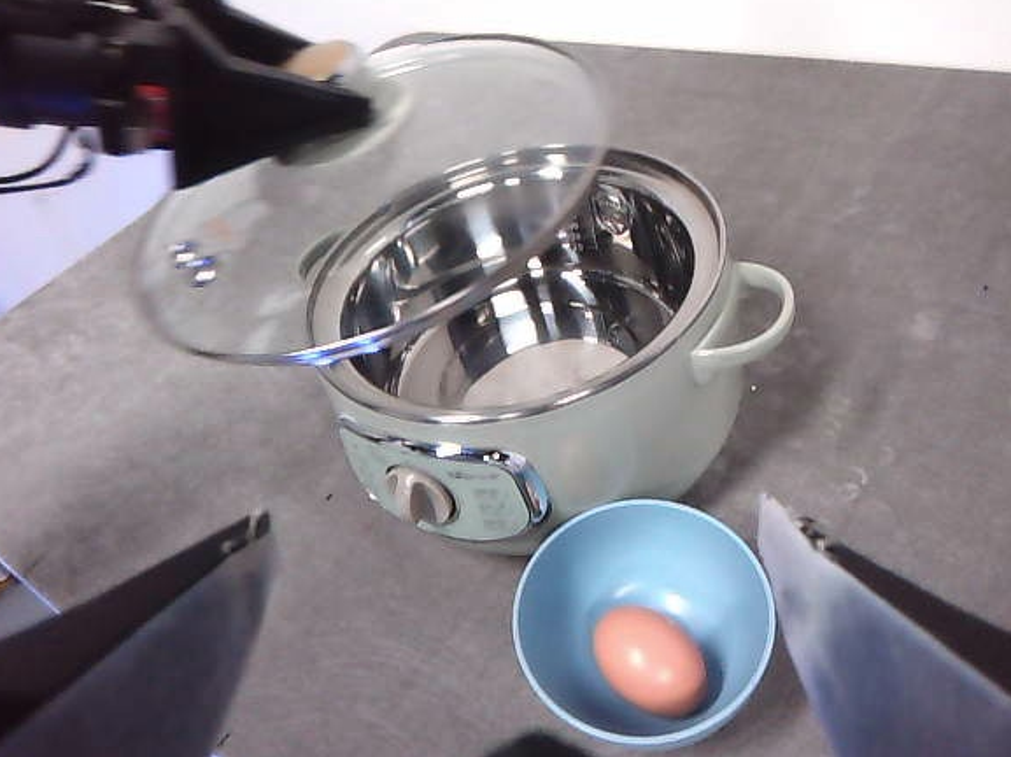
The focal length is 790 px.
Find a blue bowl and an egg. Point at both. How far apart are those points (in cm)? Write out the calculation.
Blue bowl: at (661, 556), depth ≈ 40.8 cm
Egg: at (645, 654), depth ≈ 36.6 cm
Offset across the image ≈ 3.9 cm
Depth offset = 40.8 − 36.6 = 4.2 cm
Total distance = √(offset across the image² + depth offset²) = √(3.9² + 4.2²) = 5.7 cm
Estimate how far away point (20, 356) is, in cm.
72.3
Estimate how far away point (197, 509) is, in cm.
54.5
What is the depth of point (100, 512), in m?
0.562
